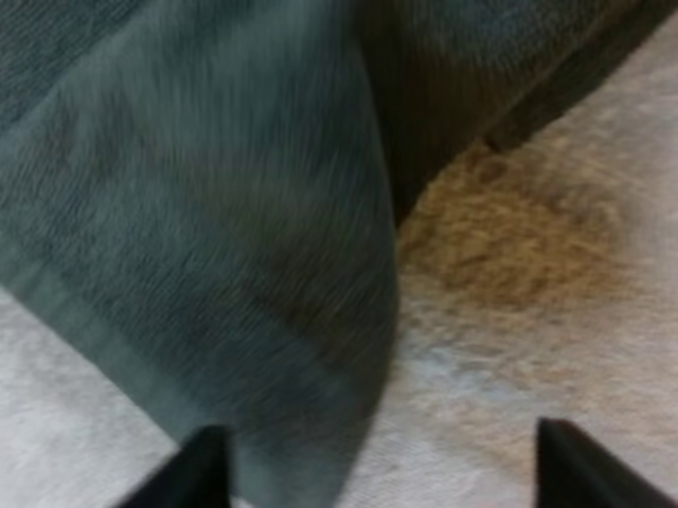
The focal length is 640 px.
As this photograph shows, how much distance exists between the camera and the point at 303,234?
0.526 ft

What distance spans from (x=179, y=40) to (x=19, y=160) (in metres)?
0.053

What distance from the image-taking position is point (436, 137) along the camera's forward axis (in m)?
0.153

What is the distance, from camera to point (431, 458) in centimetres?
23.7

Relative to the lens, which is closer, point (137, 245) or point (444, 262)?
point (137, 245)

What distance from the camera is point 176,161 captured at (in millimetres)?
160

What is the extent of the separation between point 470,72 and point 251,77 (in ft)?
0.164

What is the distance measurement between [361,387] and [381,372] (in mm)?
11

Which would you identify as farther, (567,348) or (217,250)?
(567,348)

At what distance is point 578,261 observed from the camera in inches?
8.47

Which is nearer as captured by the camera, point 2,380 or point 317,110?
point 317,110

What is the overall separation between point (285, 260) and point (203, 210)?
0.079ft

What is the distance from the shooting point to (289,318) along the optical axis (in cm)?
16.8

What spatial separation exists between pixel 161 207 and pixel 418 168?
0.215ft

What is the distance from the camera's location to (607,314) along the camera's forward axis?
8.70 inches

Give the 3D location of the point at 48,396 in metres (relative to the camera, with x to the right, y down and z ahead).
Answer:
(-0.105, 0.046, 0.228)

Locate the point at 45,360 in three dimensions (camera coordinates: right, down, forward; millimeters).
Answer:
(-104, 33, 224)

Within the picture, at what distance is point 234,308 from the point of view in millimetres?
168

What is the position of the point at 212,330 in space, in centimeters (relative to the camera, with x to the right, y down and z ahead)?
(-3.5, 1.8, 17.0)

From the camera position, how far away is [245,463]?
0.587 ft

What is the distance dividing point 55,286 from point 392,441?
0.415ft
